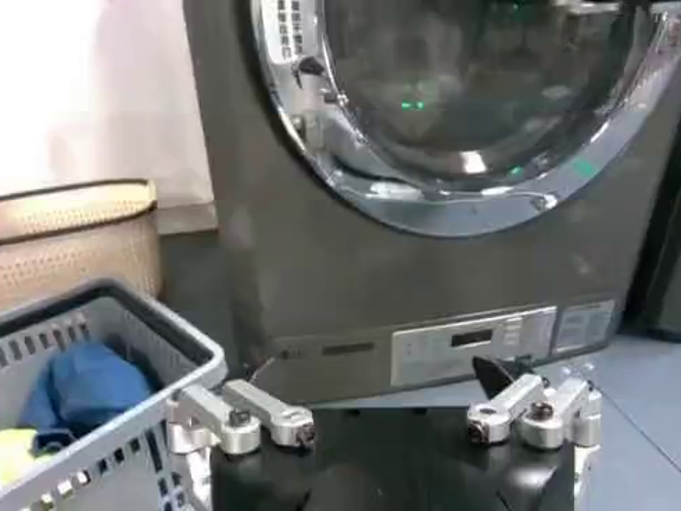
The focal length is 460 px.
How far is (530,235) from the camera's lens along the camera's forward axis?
2.193 feet

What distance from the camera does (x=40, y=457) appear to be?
1.669 ft

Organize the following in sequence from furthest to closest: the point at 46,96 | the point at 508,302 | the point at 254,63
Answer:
the point at 46,96 > the point at 508,302 > the point at 254,63

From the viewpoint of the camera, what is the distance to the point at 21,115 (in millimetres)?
1375

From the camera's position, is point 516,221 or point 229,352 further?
point 229,352

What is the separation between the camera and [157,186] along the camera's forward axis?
1.513m

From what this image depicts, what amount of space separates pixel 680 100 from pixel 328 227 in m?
0.548

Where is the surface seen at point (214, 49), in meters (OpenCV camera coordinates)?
(-0.134, -0.220, 0.495)

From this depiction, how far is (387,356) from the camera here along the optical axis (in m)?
0.692

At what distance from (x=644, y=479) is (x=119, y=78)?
1.549 m

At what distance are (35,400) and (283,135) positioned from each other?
44.9 centimetres

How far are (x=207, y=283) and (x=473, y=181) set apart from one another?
2.404 ft

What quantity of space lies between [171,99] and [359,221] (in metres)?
1.075

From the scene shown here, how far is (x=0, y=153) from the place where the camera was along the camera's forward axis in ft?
4.611

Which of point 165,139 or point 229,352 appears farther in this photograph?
point 165,139

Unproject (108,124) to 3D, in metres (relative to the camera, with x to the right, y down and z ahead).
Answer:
(-0.703, -0.398, 1.419)

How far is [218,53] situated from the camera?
19.39 inches

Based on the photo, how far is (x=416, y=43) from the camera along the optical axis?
550 mm

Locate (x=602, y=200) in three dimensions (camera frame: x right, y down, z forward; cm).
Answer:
(39.8, -8.3, 67.7)

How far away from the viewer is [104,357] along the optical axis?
0.570m

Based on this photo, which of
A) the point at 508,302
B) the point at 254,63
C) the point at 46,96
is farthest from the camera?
the point at 46,96

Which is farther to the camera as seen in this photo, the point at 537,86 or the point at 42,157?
the point at 42,157

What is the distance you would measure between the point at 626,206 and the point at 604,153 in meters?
0.147
